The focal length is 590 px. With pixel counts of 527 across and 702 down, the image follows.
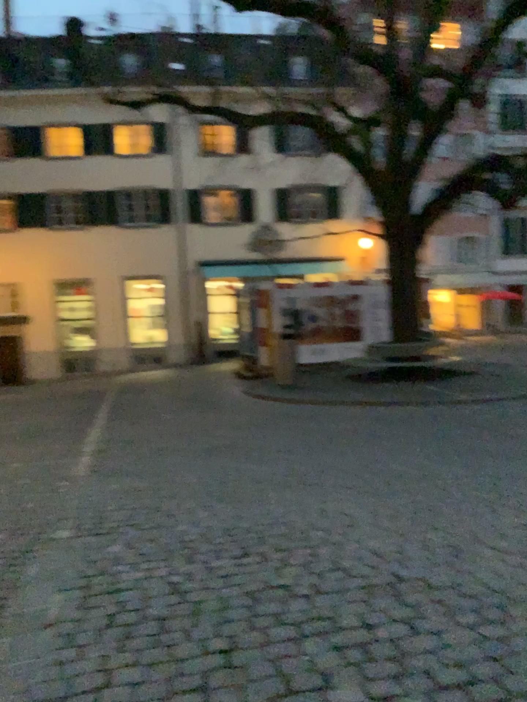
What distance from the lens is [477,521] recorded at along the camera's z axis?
3877 millimetres

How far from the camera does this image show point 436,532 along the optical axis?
3.71 meters

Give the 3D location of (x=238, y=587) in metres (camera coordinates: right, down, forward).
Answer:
(-0.12, 1.27, 3.06)

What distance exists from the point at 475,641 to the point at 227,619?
1086mm

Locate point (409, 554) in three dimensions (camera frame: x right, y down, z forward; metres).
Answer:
(0.85, 1.22, 3.39)

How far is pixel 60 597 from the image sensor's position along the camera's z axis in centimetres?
306

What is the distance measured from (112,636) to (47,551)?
1.27 m

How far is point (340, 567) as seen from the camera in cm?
324

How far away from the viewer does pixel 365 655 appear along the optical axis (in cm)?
238

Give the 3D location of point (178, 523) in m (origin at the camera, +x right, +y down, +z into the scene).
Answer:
(-0.59, 1.26, 4.09)

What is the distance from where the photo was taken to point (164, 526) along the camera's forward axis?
13.3 feet

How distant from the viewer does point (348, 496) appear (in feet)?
14.8

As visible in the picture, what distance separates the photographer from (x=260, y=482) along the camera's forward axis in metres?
4.97

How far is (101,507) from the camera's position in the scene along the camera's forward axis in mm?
4535
